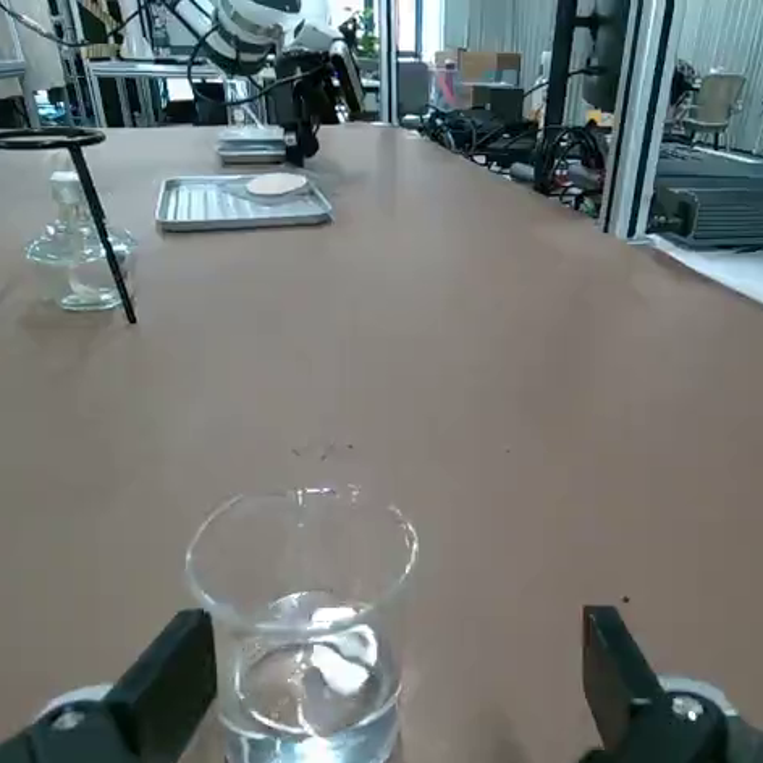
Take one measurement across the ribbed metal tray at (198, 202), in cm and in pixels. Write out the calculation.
Physical span ≈ 20.4 cm
Edges: (157, 204), (325, 199)
Apparent span = √((325 - 157)² + (204 - 199)²) = 168 px
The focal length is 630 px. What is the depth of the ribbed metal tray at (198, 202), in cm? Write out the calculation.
Distance = focal length · physical span / apparent span = 630 · 20.4 / 168 = 76.5 cm
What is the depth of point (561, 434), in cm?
34.7
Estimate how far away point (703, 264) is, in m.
0.676
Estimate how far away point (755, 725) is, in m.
0.198
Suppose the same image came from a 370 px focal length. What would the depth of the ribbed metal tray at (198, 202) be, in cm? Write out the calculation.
Distance = focal length · physical span / apparent span = 370 · 20.4 / 168 = 44.9 cm
